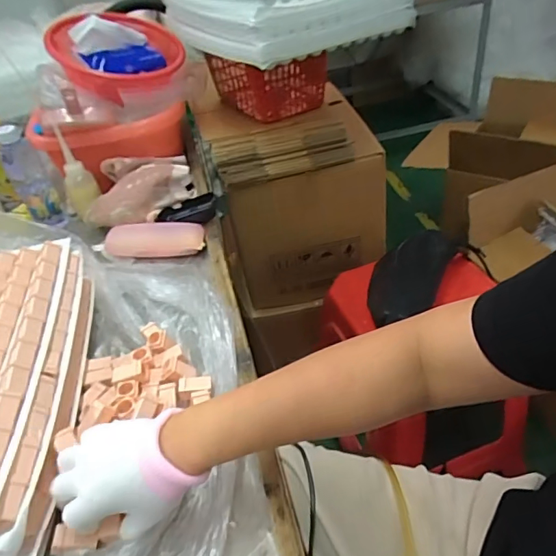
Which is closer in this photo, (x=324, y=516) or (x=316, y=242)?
(x=324, y=516)

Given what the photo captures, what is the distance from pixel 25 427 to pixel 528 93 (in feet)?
6.042

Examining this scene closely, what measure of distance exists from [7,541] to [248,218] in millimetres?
672

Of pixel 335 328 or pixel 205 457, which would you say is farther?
pixel 335 328

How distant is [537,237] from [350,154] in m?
0.633

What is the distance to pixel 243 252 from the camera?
994 mm

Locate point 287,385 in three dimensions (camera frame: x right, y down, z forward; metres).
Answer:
(0.008, 0.089, 0.392)

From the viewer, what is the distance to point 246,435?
0.376 m

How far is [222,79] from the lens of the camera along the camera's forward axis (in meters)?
1.033

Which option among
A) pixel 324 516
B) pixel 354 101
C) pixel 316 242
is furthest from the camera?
pixel 354 101

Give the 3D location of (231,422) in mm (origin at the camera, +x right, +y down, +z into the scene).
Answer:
(-36, 116, 379)

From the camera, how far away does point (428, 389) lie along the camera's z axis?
38.7 centimetres

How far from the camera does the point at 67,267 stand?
62.7 centimetres

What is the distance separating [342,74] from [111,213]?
2087 millimetres

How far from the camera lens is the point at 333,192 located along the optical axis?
3.107 ft

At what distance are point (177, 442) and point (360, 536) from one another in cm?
23.8

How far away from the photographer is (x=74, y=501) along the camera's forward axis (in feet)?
1.265

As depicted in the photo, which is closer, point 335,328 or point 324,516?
point 324,516

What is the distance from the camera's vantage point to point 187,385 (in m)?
0.531

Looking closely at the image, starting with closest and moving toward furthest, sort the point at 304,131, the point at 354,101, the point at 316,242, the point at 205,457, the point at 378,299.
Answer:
1. the point at 205,457
2. the point at 378,299
3. the point at 304,131
4. the point at 316,242
5. the point at 354,101

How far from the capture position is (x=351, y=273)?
0.903 m

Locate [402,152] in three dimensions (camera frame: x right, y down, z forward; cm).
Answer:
(57.2, -57.1, 216.3)

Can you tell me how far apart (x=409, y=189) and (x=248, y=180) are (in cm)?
117.5
